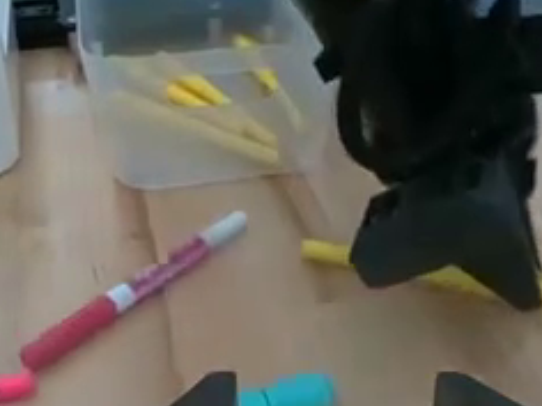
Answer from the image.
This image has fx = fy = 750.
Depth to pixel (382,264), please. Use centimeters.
25.5
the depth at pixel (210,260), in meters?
0.370
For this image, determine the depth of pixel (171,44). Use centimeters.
57.2
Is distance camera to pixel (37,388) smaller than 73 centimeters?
yes
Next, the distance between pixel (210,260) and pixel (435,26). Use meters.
0.159
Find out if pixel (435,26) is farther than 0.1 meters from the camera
yes
